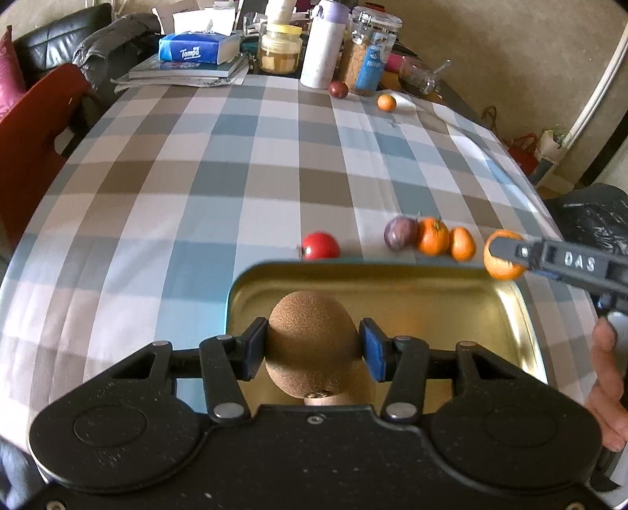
Prompt: Is pixel [334, 254] set back farther from the camera than pixel [378, 62]?
Response: no

Prompt: Is pixel [293, 108] set back farther from the camera than pixel [429, 255]?
Response: yes

Prompt: Is pixel [109, 105] set back farther from the camera than pixel [472, 252]?
Response: yes

Prompt: Is pixel [384, 351] less than 20 cm out from the lens?
Response: yes

Prompt: dist pixel [293, 108] to pixel [472, 252]? Reply in plain English.
Response: The vector from pixel [293, 108] to pixel [472, 252] has a length of 36.0 cm.

Prompt: I'm wondering how far pixel [378, 62] is from pixel [109, 105]. Reply in plain English.
Response: The estimated distance from pixel [378, 62] to pixel [109, 105] is 55.9 cm.

Prompt: how far is pixel [334, 254] from pixel [429, 255] in real life
Reply in plain English.
Response: The straight-line distance between pixel [429, 255] and pixel [334, 254] is 12.5 cm.

